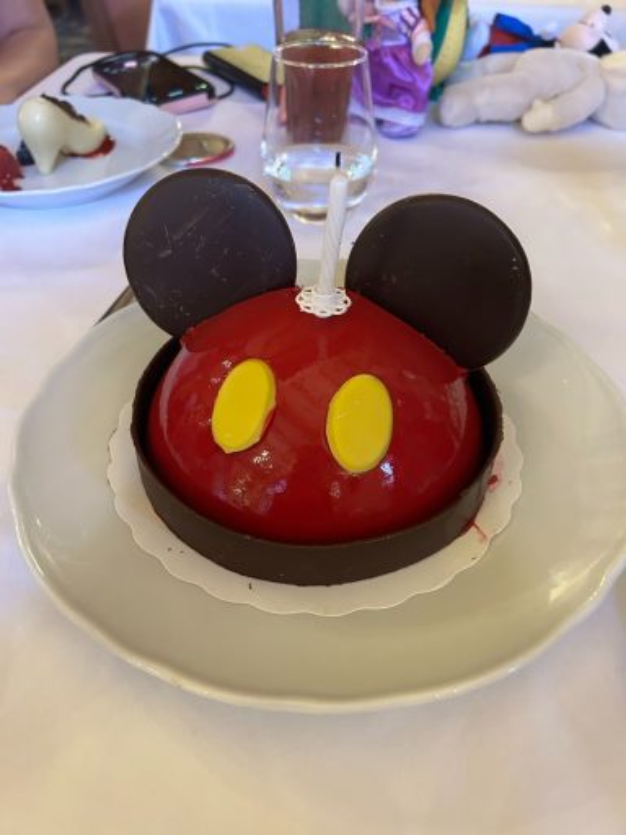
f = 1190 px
How long would a straight line from the white candle at x=333, y=232 to the drinking glass at x=318, y=121 be in cm?
26.6 centimetres.
The drinking glass nearer to the lens than the white candle? Write 1 for yes and 0 for no.
0
Estimate how far from the lens the chocolate band at cake base at x=312, y=555 is. (Unit: cm)
34.7 centimetres.
